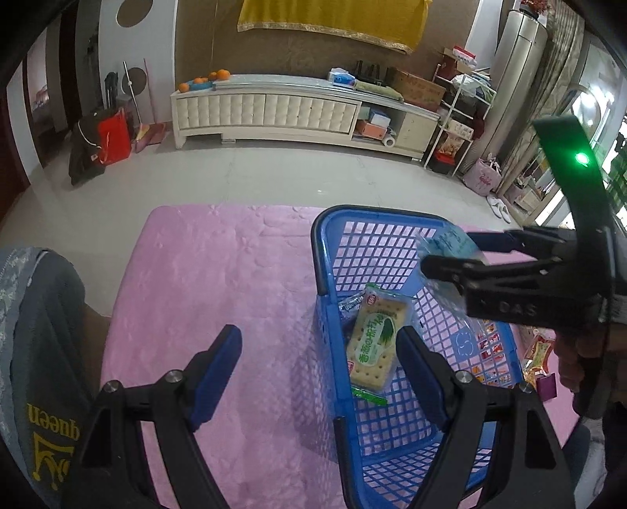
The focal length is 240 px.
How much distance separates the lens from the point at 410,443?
20.1 cm

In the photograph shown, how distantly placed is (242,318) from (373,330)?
148 mm

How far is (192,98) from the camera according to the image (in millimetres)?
976

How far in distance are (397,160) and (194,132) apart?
4.469 ft

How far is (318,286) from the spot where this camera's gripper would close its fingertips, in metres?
0.04

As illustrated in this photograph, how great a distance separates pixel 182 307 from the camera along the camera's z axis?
256 mm

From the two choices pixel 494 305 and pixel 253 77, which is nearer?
pixel 494 305

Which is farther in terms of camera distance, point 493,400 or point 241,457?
point 241,457

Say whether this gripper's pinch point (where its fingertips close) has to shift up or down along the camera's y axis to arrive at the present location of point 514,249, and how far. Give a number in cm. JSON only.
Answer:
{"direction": "up", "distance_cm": 4.6}

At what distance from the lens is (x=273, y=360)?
243 millimetres

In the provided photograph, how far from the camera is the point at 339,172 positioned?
1265mm

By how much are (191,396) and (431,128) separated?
179.0 cm

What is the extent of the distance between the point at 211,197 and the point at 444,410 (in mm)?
1125

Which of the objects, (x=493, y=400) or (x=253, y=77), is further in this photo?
(x=253, y=77)

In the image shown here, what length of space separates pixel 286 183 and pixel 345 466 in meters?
1.16

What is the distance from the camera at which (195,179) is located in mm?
1048

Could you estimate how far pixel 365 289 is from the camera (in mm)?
279

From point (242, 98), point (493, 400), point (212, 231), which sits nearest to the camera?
point (493, 400)

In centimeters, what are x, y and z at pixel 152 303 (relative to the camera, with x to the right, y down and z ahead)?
(-20.9, 5.1, 24.9)

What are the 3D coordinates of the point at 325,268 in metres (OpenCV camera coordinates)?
(0.006, 0.004, 0.175)

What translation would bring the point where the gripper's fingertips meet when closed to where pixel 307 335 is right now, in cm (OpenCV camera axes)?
(-1.2, 4.9, 13.7)

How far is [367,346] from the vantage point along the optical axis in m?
0.24

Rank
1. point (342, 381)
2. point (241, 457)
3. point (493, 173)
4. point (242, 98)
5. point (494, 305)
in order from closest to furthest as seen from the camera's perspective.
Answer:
point (494, 305) < point (342, 381) < point (241, 457) < point (242, 98) < point (493, 173)

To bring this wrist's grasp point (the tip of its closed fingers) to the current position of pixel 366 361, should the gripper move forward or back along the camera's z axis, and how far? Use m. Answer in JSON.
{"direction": "forward", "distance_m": 0.099}

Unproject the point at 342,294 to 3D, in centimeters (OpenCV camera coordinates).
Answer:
(3.3, 4.1, 30.6)

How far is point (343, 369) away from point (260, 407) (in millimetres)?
135

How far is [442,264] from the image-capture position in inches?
5.75
